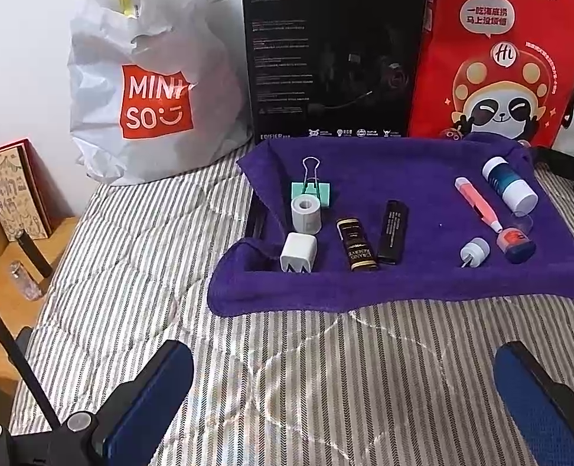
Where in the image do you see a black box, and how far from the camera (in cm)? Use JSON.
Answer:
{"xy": [332, 61], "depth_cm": 39.5}

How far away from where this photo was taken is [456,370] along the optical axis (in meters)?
0.253

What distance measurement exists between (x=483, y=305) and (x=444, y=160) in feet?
0.666

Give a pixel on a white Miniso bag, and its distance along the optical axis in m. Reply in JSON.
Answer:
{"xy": [142, 89], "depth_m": 0.352}

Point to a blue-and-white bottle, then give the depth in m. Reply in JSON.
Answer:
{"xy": [508, 183], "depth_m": 0.353}

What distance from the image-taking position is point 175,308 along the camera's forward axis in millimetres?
322

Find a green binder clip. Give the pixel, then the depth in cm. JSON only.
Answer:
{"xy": [312, 187], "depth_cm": 38.6}

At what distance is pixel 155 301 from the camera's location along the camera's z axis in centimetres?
32.8

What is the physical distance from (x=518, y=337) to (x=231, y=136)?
0.408m

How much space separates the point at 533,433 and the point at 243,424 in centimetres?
22.1

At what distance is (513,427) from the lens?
0.209 m

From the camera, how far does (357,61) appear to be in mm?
394

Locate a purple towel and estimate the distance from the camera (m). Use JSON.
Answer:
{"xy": [426, 279], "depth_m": 0.277}

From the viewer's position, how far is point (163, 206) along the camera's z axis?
1.381 ft

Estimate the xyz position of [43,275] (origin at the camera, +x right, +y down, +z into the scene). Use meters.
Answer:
(-0.474, 0.077, 0.580)

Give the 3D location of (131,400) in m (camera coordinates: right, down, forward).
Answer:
(-0.040, 0.041, 0.078)

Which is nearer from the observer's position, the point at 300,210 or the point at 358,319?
the point at 358,319

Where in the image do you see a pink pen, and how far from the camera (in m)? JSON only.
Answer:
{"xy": [474, 202], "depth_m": 0.365}

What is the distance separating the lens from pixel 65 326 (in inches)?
12.29

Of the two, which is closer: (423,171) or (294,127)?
(423,171)

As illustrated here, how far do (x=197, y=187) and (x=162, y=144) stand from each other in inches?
2.83

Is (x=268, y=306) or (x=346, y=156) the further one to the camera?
(x=346, y=156)

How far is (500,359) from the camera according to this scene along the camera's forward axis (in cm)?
9.4
